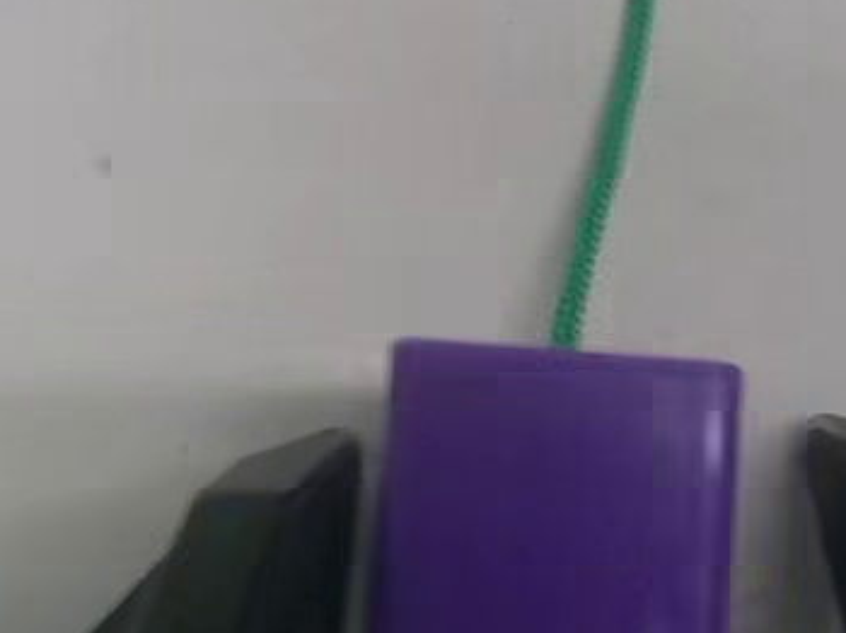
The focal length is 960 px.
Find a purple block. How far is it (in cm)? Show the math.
Position in the image: (559, 481)
Edge pixels: (382, 520), (732, 542)
Size in the image = sqrt((732 - 382)^2 + (542 - 520)^2) = 351 px
Physical size ≈ 3.1 cm
Distance = focal length * physical size / size in the image = 960 * 3.1 / 351 = 8.5 cm
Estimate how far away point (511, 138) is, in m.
0.112
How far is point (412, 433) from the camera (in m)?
0.081
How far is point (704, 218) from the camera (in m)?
0.109
